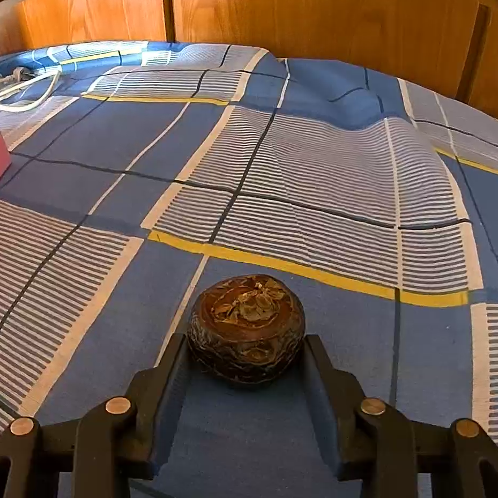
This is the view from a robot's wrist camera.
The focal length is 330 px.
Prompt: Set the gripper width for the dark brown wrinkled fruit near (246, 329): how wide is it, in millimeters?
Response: Looks like 42 mm.

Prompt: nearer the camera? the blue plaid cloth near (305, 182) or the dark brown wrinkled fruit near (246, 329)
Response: The dark brown wrinkled fruit.

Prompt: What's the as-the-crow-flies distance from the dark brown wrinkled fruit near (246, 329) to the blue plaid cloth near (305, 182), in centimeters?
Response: Straight line: 12.0 cm.

